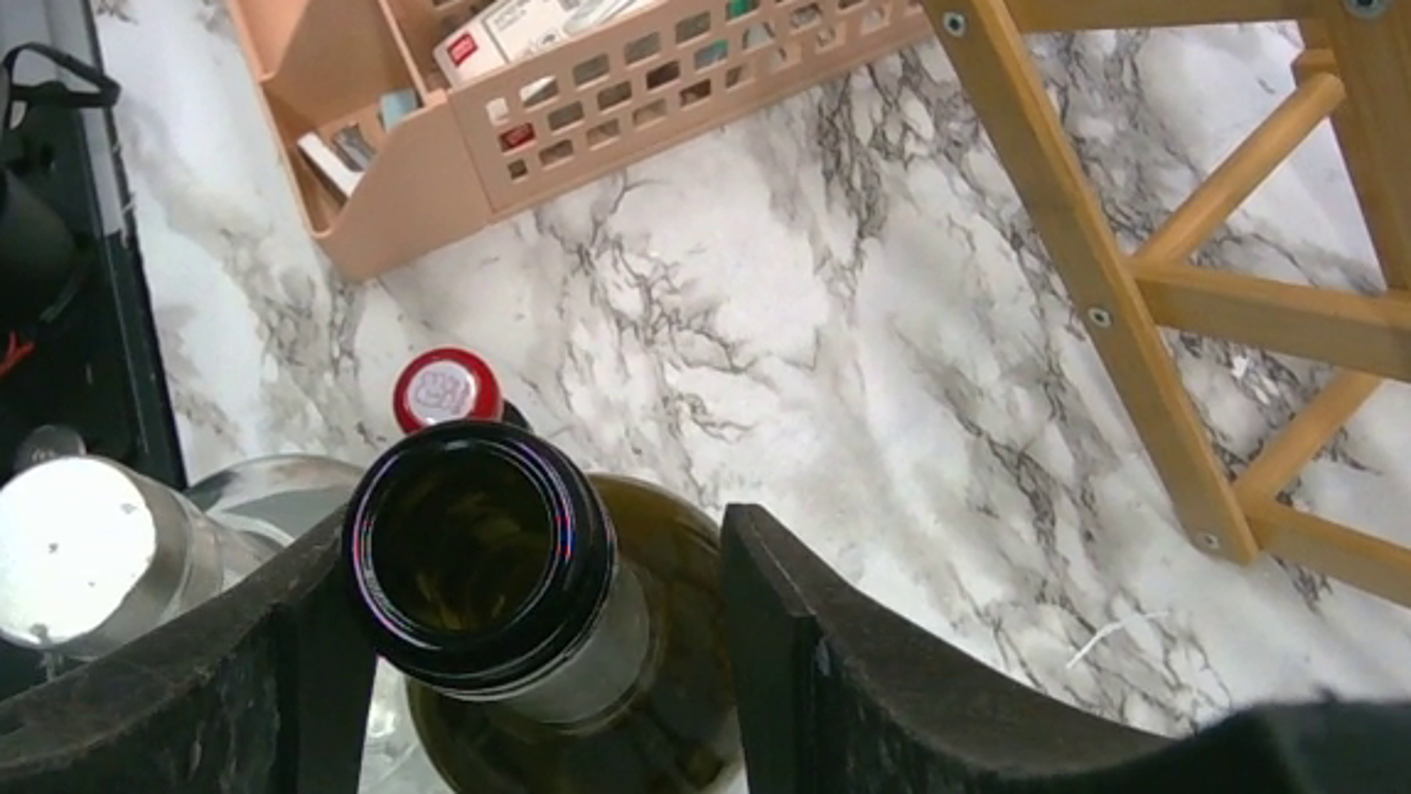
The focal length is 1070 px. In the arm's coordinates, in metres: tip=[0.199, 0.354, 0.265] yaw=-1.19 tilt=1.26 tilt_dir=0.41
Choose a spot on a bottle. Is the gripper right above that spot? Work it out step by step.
Bottle: pixel (608, 593)
Spot straight below the gripper: (558, 525)
Gap right in the image: about 0.010 m
Gap up in the image: about -0.016 m
Image right, in the arm's axes = (cos(yaw), sin(yaw)) = (cos(-1.19), sin(-1.19)) = (0.372, -0.928)
Image up, in the arm's axes = (-sin(yaw), cos(yaw)) = (0.928, 0.372)
Move = gap right * image right + gap up * image up = 0.010 * (0.372, -0.928) + (-0.016) * (0.928, 0.372) = (-0.011, -0.015) m
New position = tip + move = (0.199, 0.354) + (-0.011, -0.015) = (0.188, 0.339) m
Distance to move = sqrt((-0.011)^2 + (-0.015)^2) = 0.019 m
Lined up (within 0.02 m)? 0.019 < 0.02, so yes
